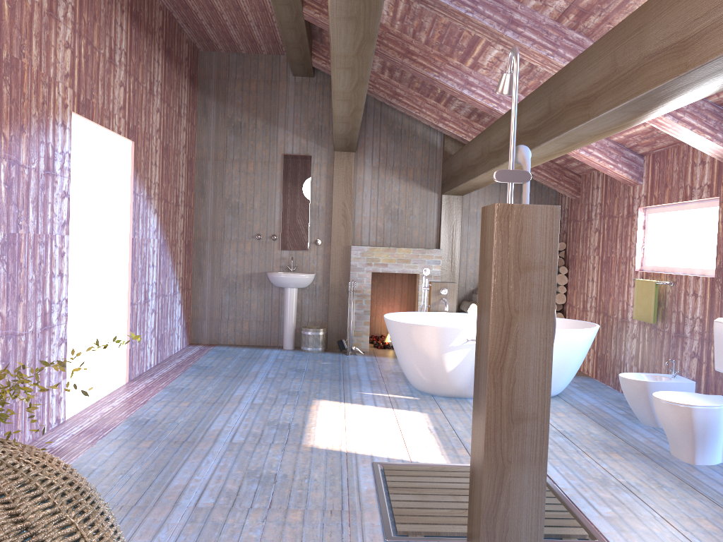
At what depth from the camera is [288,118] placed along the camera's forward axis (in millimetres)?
7798

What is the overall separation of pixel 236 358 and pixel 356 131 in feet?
9.16

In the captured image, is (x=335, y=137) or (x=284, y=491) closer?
(x=284, y=491)

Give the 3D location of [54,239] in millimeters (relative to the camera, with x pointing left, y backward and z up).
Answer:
(2019, -4121, 207)

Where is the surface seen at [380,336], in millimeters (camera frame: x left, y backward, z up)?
(-273, -8814, -929)

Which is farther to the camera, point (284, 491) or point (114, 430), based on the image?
point (114, 430)

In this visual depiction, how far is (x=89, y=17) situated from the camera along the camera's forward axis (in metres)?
4.53

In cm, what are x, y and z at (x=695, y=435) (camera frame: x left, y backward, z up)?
(-208, -389, -102)

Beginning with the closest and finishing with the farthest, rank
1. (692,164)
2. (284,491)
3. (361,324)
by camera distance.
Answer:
(284,491)
(692,164)
(361,324)

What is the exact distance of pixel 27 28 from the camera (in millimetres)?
3686

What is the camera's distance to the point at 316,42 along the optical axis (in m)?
7.10

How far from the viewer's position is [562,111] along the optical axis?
3640 mm

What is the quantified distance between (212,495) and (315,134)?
17.9 feet

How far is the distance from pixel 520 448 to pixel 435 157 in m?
5.82

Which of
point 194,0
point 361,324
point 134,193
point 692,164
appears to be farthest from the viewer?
point 361,324

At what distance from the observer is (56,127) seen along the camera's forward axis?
13.4 ft

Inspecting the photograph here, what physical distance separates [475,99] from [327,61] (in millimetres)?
2200

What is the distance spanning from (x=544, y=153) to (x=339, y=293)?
398cm

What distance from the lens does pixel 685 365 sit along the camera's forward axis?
487 cm

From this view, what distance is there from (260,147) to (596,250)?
415 centimetres

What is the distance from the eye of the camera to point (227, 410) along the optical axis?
15.7 feet

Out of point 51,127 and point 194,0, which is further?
point 194,0

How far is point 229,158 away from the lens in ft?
25.6
